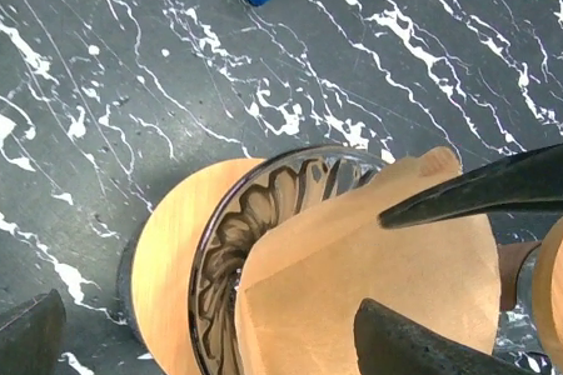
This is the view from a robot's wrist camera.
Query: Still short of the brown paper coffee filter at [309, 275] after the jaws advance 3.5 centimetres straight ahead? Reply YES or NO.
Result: NO
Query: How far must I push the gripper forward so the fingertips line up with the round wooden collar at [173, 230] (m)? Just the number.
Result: 0.067
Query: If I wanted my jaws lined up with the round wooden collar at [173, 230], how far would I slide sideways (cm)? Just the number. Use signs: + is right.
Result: -1.6
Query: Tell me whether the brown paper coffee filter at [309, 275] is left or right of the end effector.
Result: right
